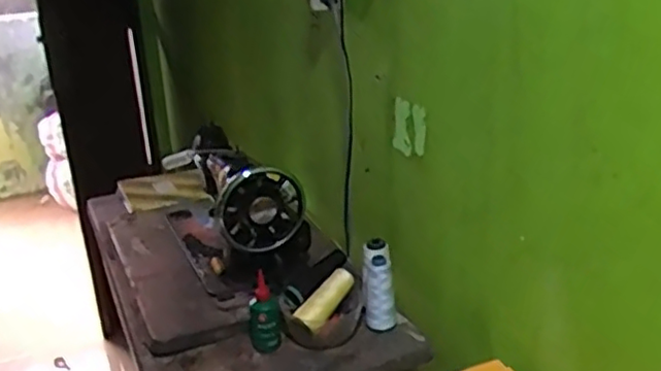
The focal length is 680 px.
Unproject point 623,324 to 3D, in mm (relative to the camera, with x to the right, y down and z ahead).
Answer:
(295, 140, 679)

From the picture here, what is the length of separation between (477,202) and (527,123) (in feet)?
0.51

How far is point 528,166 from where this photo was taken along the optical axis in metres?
0.78

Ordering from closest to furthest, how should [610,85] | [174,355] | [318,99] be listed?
1. [610,85]
2. [174,355]
3. [318,99]

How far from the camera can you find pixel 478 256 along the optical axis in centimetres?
89.5

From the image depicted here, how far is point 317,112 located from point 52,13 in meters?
0.72

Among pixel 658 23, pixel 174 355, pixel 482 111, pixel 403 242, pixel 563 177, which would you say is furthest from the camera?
pixel 403 242

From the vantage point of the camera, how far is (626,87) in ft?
2.02

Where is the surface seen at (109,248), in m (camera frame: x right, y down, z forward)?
(-0.409, 0.117, 1.278)

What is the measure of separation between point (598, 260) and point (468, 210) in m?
0.23

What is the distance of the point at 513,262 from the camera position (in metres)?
0.83

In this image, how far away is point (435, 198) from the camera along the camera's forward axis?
987 millimetres

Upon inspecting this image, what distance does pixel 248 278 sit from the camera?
1.09 metres

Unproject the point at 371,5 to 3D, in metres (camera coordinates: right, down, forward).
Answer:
(0.062, -0.271, 1.021)

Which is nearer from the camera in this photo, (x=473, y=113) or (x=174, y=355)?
(x=473, y=113)

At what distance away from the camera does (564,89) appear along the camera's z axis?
0.69m

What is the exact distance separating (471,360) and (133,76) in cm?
160.3

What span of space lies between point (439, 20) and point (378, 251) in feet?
1.13

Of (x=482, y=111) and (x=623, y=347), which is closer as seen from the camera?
(x=623, y=347)

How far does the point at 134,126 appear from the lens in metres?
2.24

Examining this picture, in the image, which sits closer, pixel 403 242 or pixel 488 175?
pixel 488 175

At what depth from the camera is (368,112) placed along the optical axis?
44.20 inches

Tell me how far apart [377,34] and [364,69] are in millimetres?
65
